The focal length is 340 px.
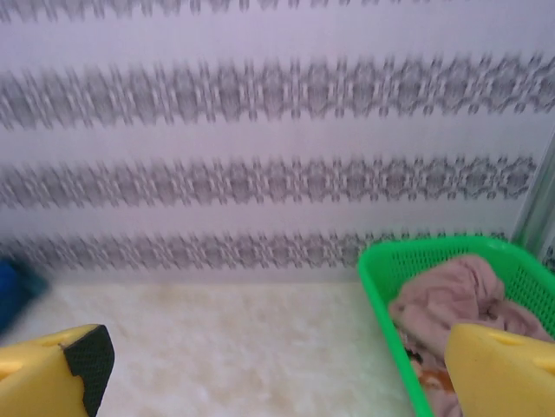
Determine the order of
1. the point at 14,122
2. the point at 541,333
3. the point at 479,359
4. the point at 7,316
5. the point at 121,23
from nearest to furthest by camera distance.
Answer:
1. the point at 479,359
2. the point at 121,23
3. the point at 541,333
4. the point at 14,122
5. the point at 7,316

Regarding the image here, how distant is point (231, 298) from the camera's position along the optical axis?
0.600m

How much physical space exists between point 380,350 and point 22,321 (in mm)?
587

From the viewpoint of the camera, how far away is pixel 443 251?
1.798ft

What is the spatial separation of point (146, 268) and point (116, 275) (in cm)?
6.5

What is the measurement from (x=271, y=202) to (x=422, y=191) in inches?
9.21

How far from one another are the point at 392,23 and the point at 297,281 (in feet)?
1.409

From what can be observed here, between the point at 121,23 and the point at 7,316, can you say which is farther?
the point at 7,316

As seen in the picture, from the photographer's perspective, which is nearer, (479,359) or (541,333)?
(479,359)

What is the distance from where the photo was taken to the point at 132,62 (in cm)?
44.0

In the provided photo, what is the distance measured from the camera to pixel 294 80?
1.460ft

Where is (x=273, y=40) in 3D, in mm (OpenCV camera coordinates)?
(-5, -213, 421)

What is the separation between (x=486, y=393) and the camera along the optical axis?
0.077 metres

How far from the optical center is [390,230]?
0.564m

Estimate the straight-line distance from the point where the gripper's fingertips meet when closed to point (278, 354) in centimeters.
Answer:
44.3

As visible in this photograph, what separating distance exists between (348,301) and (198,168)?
331mm

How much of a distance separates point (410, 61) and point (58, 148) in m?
0.510

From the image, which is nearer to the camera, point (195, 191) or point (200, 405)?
point (200, 405)

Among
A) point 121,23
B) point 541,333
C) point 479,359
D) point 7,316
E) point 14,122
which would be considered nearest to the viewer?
point 479,359

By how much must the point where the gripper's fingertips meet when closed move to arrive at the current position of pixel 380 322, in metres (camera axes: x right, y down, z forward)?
(0.127, 0.102, 0.331)

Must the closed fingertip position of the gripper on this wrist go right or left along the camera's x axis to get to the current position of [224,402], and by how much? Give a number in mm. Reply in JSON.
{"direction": "left", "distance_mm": 71}

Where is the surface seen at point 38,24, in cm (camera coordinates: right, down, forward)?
(-29.8, -23.3, 42.0)

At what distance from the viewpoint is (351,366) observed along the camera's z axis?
47.8 cm

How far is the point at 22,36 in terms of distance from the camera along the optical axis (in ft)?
1.402

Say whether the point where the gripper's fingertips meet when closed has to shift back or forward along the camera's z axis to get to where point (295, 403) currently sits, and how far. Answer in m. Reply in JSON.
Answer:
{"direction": "forward", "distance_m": 0.344}

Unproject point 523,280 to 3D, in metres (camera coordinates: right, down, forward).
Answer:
(0.363, 0.100, 0.499)

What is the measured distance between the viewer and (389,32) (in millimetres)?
411
